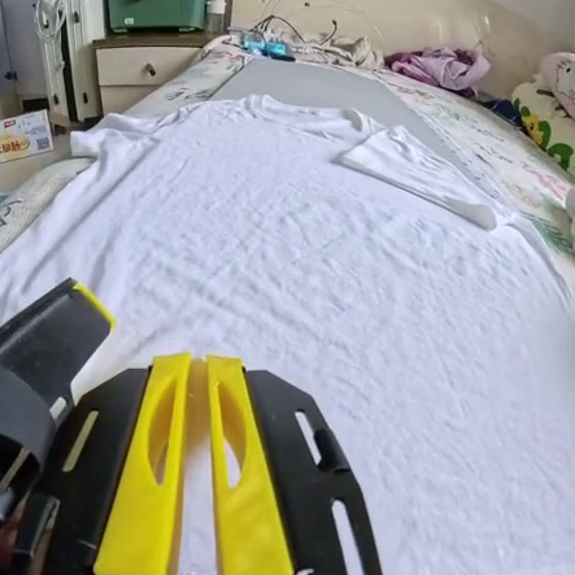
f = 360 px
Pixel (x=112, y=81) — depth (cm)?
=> 146.8 cm
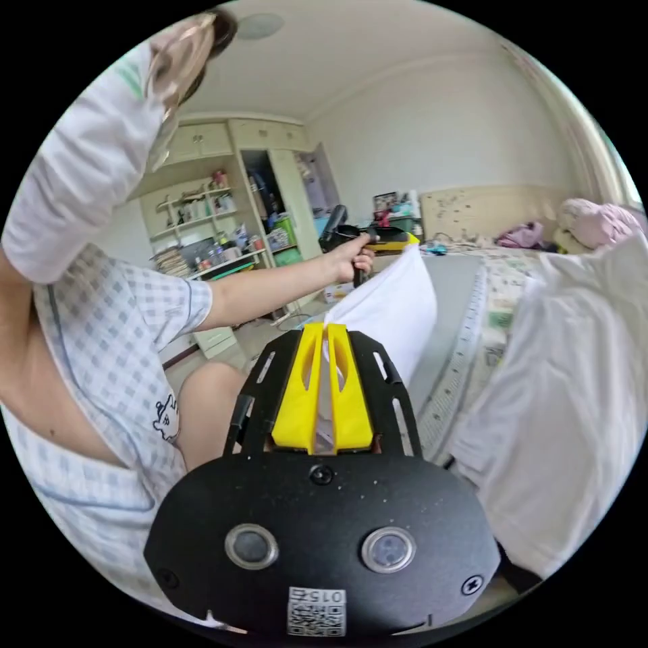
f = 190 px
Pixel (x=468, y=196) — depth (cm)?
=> 136.3 cm
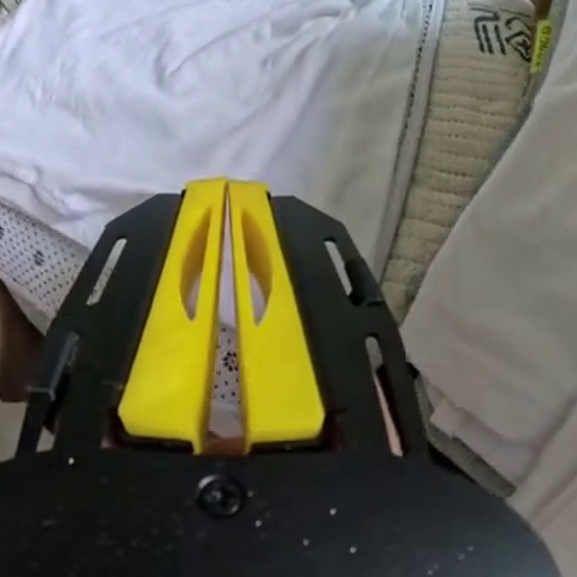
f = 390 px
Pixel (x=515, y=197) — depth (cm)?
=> 12.7 cm
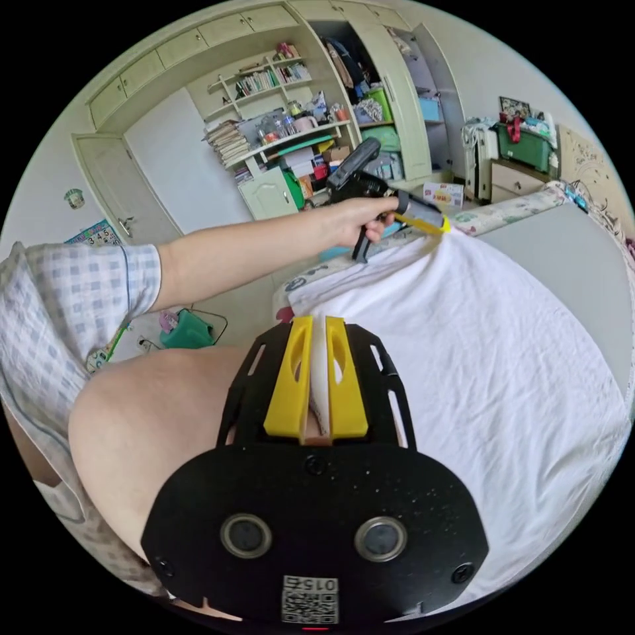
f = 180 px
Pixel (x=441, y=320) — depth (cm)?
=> 19.3 cm
